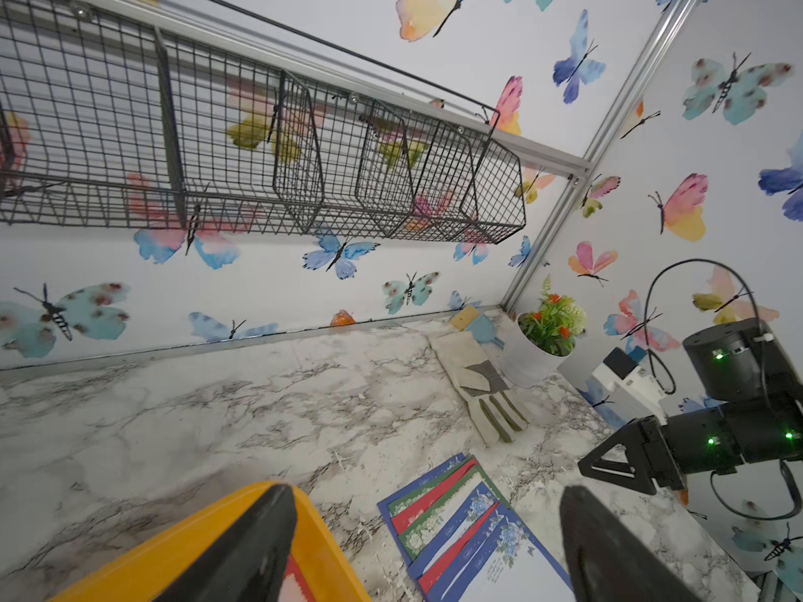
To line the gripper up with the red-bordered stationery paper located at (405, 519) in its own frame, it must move thirty-five centimetres down.
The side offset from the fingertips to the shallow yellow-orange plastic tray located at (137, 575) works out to twenty-five centimetres left.
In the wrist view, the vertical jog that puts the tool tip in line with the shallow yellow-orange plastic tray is twenty-four centimetres down.
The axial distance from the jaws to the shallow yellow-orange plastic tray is ten centimetres.
